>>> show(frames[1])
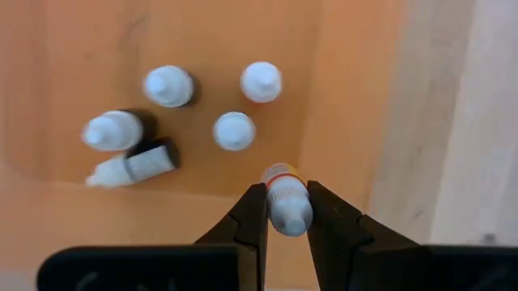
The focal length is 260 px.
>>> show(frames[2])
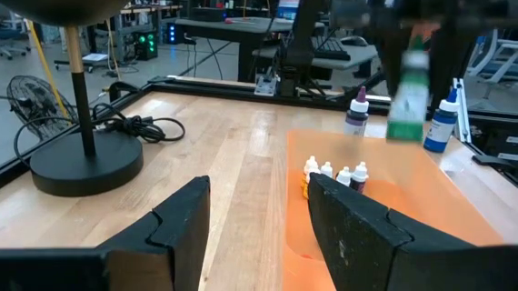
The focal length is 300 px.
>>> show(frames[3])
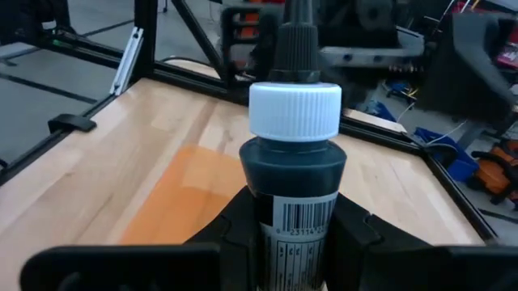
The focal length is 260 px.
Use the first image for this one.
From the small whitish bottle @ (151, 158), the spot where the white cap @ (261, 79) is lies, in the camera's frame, 53 mm to the right, 35 mm up and 14 mm back.
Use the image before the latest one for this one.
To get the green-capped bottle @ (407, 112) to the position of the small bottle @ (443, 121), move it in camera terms 198 mm to the right, 3 mm down and 217 mm forward.
